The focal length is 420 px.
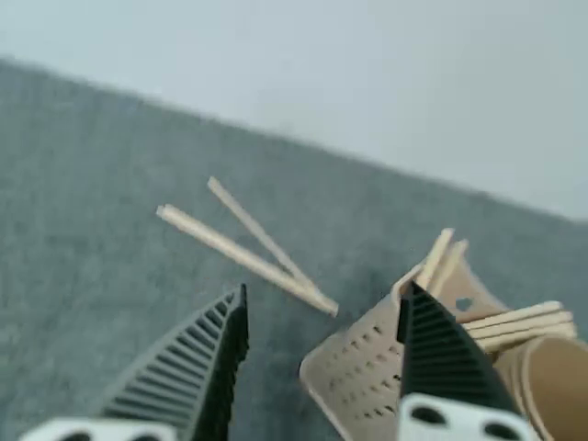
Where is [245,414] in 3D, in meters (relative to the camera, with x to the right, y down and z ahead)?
(-0.029, 0.147, 0.310)

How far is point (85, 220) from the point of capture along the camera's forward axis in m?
0.329

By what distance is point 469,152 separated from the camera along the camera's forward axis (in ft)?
1.855

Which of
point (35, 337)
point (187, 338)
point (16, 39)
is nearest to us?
point (187, 338)

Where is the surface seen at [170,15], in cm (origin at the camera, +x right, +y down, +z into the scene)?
(-11.6, -20.3, 42.5)

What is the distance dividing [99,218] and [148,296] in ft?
0.247

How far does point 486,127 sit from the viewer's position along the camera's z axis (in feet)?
1.768

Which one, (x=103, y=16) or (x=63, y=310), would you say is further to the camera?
(x=103, y=16)

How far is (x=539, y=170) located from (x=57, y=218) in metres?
0.590

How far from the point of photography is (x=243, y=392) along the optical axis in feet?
1.038

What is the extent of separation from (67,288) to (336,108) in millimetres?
353

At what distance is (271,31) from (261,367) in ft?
1.105

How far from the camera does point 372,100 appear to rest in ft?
1.668

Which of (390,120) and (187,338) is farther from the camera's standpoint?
(390,120)

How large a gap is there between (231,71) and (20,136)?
0.219m

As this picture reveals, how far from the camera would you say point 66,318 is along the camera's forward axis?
28.9 centimetres

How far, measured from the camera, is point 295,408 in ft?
1.082

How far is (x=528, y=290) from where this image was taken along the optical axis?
19.52 inches

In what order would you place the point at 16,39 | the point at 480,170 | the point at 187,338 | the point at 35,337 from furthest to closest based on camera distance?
the point at 480,170 > the point at 16,39 > the point at 35,337 > the point at 187,338

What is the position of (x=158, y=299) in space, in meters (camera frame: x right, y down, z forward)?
(-0.097, 0.065, 0.321)

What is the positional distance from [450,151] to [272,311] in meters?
0.355

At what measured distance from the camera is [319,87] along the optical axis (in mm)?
490

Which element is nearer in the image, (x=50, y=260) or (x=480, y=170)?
(x=50, y=260)
